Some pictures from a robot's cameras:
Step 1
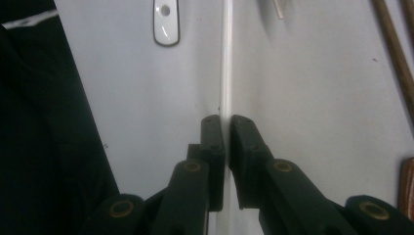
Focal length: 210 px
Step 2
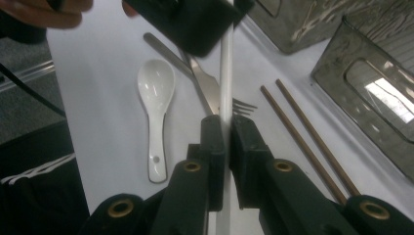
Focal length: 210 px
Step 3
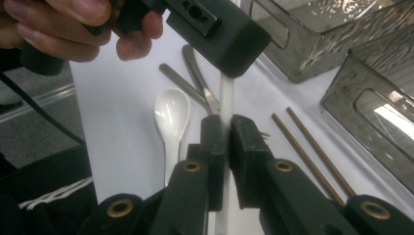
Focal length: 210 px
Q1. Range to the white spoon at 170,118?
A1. 9.7in.

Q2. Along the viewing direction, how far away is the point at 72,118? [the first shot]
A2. 7.3in.

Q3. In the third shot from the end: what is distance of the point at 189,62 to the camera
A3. 5.6in.

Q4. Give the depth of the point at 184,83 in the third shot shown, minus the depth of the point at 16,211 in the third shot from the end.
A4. 5.4in.

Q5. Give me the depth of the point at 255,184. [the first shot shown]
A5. 2.9in.

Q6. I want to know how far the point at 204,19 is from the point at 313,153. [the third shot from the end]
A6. 4.5in.

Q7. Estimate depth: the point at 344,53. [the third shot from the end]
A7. 5.5in.

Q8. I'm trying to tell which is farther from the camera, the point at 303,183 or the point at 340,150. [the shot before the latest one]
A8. The point at 340,150.

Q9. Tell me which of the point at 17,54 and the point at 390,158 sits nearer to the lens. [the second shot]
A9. The point at 390,158.

